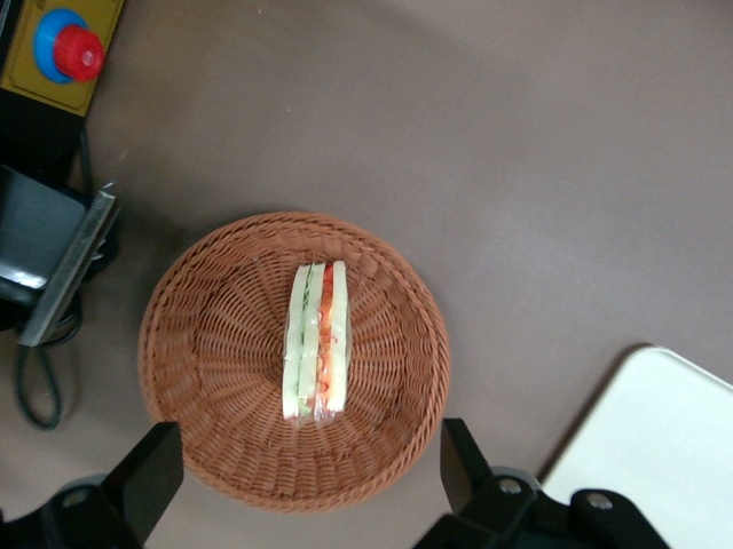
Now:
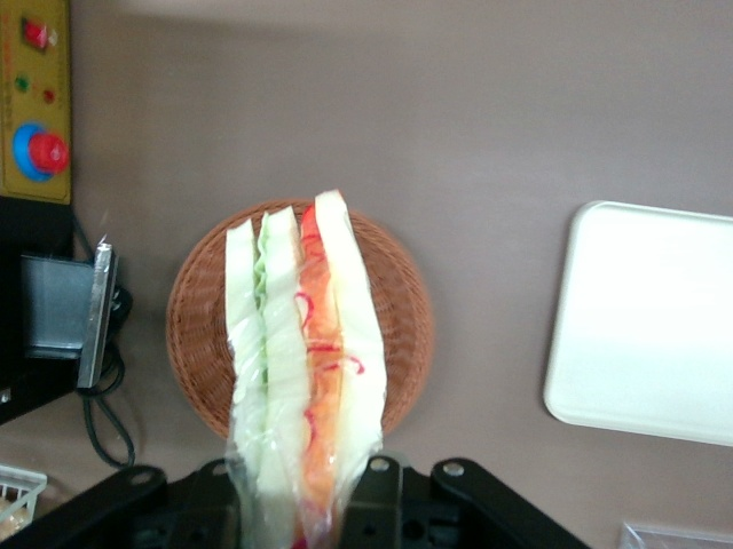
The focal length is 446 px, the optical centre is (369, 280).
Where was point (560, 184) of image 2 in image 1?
[630, 312]
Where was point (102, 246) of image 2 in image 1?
[106, 192]
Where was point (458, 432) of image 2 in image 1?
[417, 520]
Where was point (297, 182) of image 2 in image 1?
[354, 197]
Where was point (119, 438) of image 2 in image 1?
[47, 395]
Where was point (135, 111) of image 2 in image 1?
[201, 39]
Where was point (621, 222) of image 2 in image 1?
[673, 375]
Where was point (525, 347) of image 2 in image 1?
[521, 461]
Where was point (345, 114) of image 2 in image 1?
[438, 144]
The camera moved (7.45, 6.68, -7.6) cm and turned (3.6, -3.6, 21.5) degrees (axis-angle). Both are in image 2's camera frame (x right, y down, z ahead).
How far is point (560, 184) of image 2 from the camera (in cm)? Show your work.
In image 1: (630, 312)
Lens distortion: small
With the camera's turn undone = (630, 312) rotated by (-3.6, 3.6, -21.5) degrees = (667, 234)
Parallax in x = 667 - 560 = 107 px
Pixels from centre = 667 - 369 = 298 px
Depth = (focal length * move right - pixels from centre * move ahead) / parallax = (446 * 7.45 - 298 * (-7.6)) / 107 = (3322.7 - (-2264.8)) / 107 = 5587.5 / 107 = 52.2 cm
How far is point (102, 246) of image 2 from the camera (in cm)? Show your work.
In image 1: (106, 192)
Lens distortion: small
With the camera's turn undone = (106, 192) rotated by (-3.6, 3.6, -21.5) degrees = (135, 316)
Parallax in y = 316 - 246 = 70 px
Pixels from centre = 316 - 280 = 36 px
Depth = (focal length * move down - pixels from centre * move ahead) / parallax = (446 * 6.68 - 36 * (-7.6)) / 70 = (2979.28 - (-273.6)) / 70 = 3252.88 / 70 = 46.5 cm
